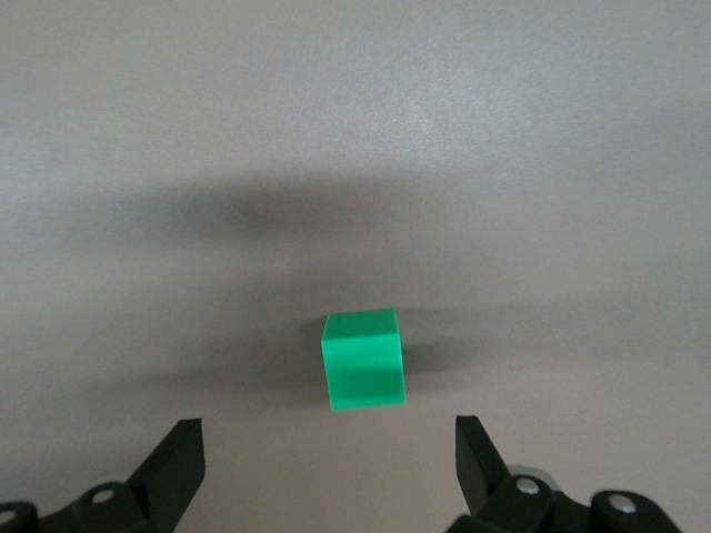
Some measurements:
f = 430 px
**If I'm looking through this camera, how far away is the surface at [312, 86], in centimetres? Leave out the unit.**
19.7

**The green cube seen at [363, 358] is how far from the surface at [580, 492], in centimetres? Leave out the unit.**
16.4

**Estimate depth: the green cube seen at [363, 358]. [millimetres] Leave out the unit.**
198

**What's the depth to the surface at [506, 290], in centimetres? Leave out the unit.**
21.9

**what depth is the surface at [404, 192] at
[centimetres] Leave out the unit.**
20.8

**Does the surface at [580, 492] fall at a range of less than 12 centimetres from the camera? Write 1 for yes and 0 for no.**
0

